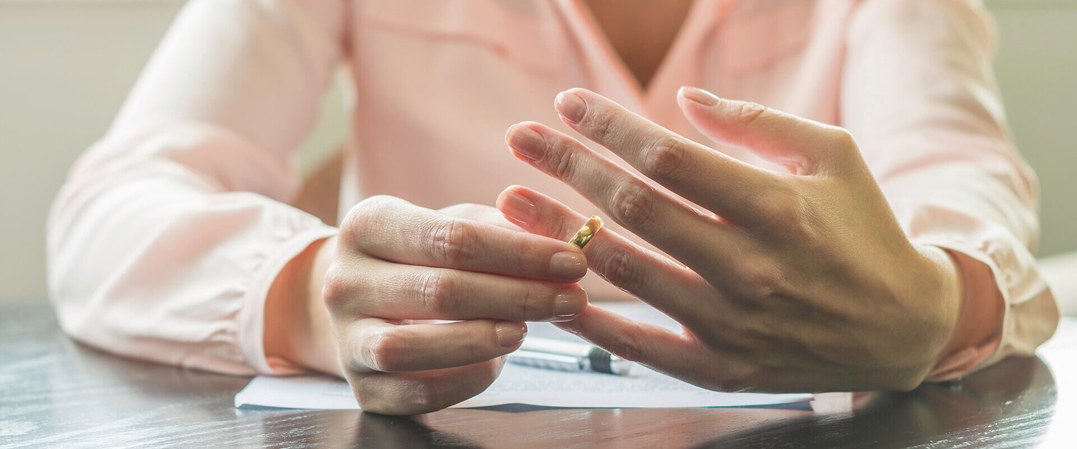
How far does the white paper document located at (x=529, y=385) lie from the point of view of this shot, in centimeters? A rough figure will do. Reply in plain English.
The distance from the camera to the white paper document located at (x=529, y=385) is 48 centimeters.
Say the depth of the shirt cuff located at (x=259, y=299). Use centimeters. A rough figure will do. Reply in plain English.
The range from the camera to the shirt cuff located at (x=259, y=299) is 53 centimeters.
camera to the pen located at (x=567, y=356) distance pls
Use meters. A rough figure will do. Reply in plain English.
From where the picture was taken, the pen located at (x=567, y=356) is about 0.52 meters away.
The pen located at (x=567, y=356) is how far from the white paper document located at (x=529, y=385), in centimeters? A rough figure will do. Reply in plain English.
The distance separating the white paper document located at (x=529, y=385) and the pen located at (x=567, y=356) is roughly 4 centimeters.
